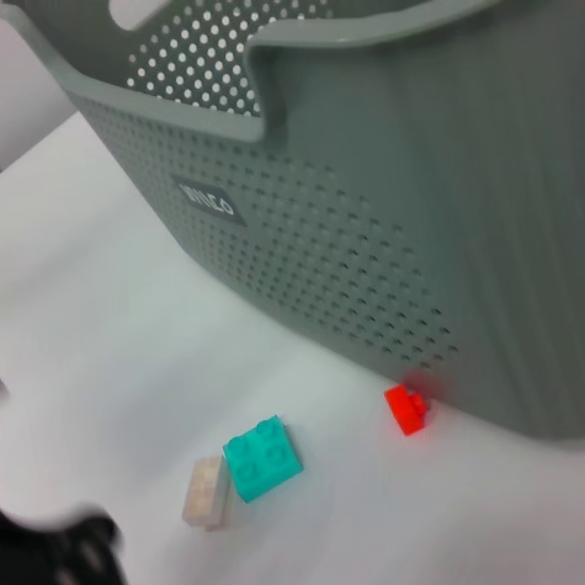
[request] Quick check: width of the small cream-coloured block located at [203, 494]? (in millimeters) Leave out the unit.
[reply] 21
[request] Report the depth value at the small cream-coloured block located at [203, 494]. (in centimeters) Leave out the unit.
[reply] 35.5
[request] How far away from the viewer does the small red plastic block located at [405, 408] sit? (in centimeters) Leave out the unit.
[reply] 32.8
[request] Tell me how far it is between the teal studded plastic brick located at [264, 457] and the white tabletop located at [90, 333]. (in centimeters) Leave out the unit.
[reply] 20.3
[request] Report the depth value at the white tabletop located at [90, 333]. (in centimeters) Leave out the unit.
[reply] 50.6
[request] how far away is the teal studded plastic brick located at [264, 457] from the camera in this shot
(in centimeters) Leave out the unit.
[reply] 34.9
